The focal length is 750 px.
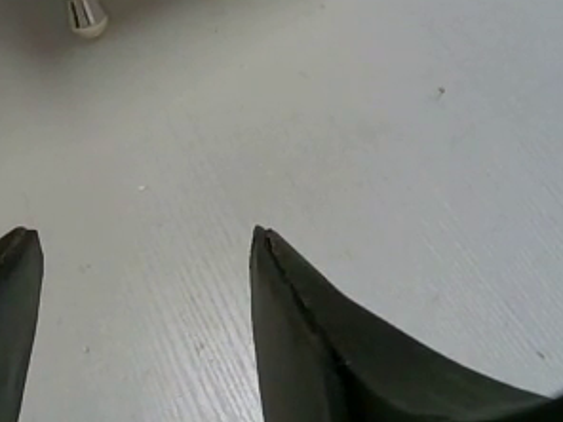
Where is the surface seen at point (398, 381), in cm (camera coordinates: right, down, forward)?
(1.2, 1.7, 8.0)

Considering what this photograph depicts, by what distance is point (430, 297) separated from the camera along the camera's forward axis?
380 mm

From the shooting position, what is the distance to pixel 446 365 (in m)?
0.088

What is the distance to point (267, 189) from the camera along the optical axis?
0.398 m

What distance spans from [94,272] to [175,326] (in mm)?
49

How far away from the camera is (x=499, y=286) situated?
38.7 cm

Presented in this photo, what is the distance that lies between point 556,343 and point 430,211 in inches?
3.34

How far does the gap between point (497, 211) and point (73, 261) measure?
0.220 meters

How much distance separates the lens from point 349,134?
41.9cm

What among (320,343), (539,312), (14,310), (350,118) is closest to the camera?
(320,343)

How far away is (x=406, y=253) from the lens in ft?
1.276

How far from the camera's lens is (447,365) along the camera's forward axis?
88mm

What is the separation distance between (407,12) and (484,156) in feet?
0.350

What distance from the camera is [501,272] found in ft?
1.279

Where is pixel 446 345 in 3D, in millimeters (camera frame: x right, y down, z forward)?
(76, 63, 369)

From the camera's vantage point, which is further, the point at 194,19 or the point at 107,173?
the point at 194,19

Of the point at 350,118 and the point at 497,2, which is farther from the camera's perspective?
the point at 497,2

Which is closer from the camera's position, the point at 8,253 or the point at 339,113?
the point at 8,253

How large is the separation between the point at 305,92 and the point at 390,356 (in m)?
0.351

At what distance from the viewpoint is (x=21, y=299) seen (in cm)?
12.8

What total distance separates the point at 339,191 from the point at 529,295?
105mm

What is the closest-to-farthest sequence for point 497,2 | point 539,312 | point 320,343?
point 320,343, point 539,312, point 497,2

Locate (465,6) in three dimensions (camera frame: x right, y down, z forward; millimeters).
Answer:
(112, -127, 471)
